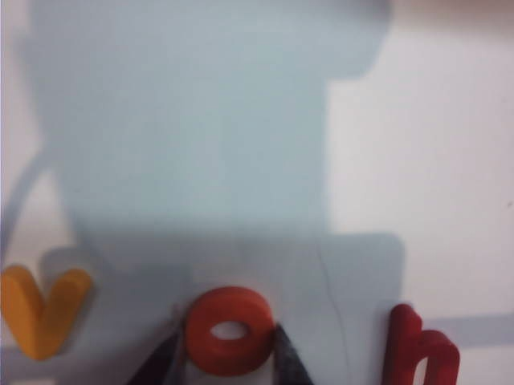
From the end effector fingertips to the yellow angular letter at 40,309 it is 5 centimetres.
